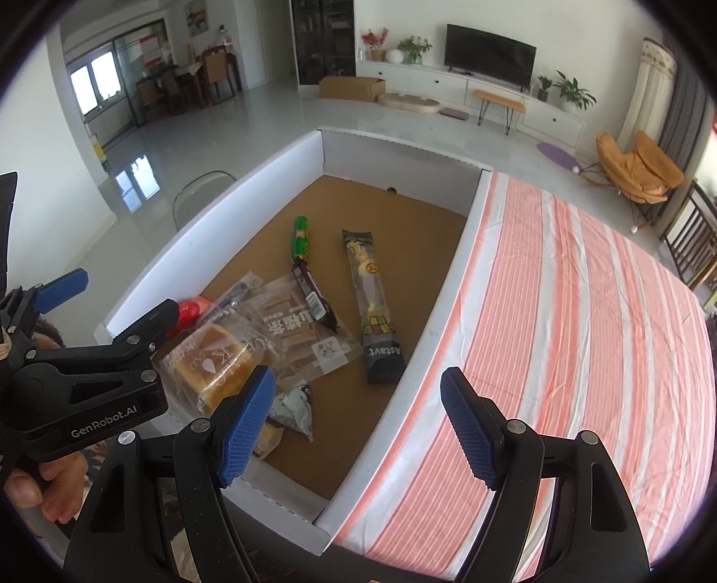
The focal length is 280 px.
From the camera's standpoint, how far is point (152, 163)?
1.944m

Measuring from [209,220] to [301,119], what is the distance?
2314mm

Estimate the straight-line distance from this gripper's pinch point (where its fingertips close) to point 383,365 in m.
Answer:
0.143

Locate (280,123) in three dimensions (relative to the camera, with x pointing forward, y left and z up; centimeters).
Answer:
(203.5, 65.1, 152.4)

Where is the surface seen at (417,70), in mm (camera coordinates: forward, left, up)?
(1930, -599, 2154)

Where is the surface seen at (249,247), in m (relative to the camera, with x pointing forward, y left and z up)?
(0.377, 0.152, 0.071)

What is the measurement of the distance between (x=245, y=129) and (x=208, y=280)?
241.5cm

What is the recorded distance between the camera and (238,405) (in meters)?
0.087

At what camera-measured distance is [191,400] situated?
0.667 feet

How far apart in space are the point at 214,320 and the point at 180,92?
14.119ft

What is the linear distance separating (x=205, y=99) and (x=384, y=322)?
4.179 meters

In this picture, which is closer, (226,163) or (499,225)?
(499,225)

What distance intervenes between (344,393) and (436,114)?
2.582 meters

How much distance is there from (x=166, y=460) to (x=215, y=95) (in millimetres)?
4302

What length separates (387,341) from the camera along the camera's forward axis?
0.279 meters

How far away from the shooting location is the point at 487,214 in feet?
1.377

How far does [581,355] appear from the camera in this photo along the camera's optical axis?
0.270 m

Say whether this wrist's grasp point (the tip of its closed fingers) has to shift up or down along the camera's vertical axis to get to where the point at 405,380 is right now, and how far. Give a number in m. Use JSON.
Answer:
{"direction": "down", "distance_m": 0.020}

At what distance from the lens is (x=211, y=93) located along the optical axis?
2.625 metres

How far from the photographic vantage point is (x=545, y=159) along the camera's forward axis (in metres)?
1.632

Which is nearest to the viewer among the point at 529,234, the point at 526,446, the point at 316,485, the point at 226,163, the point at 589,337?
the point at 526,446

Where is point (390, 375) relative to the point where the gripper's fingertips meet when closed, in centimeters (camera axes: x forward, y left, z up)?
(13.2, -3.4, -4.0)

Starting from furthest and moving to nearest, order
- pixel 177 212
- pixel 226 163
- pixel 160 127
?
pixel 160 127, pixel 226 163, pixel 177 212

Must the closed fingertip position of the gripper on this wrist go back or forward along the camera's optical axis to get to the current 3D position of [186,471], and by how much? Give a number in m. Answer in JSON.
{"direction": "back", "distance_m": 0.075}

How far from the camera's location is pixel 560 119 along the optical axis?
156.9 centimetres

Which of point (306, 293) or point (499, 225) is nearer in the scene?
point (306, 293)

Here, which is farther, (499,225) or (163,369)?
(499,225)
